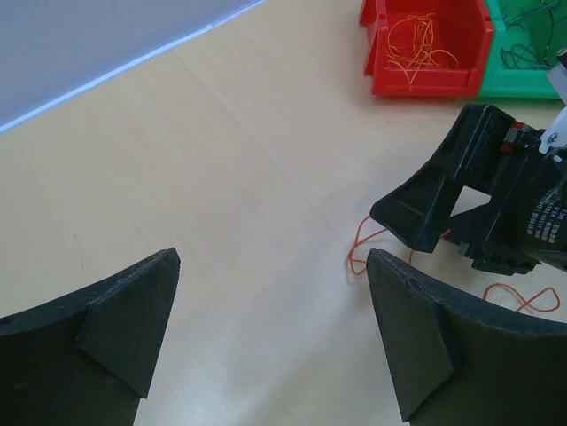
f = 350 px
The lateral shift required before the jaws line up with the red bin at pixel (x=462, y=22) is 21.0 cm to the right.
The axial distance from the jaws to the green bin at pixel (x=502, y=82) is 27.2 cm.
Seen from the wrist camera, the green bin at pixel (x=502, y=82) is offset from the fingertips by 24.6 cm to the right.
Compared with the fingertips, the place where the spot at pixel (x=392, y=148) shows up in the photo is higher.
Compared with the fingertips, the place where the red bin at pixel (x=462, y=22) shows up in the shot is higher.
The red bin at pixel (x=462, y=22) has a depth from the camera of 39.6 cm.
